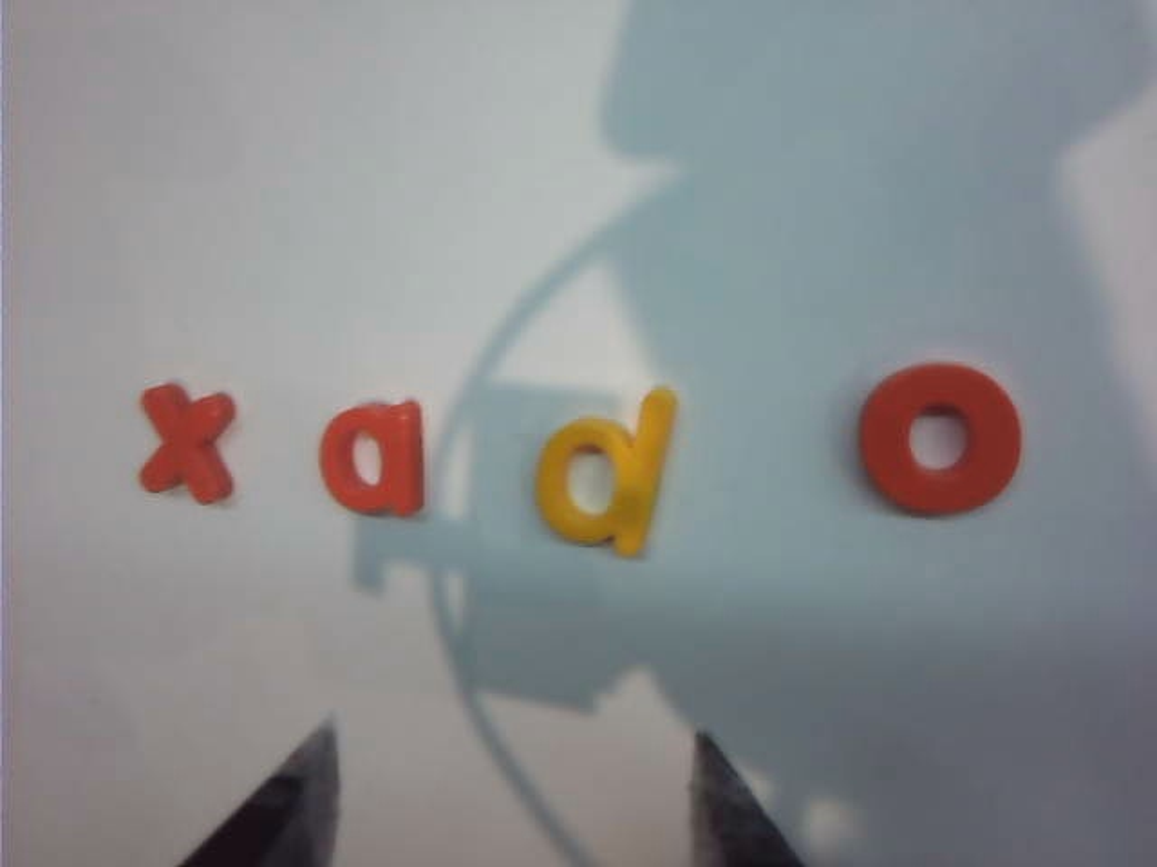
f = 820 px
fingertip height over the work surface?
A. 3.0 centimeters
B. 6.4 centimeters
B
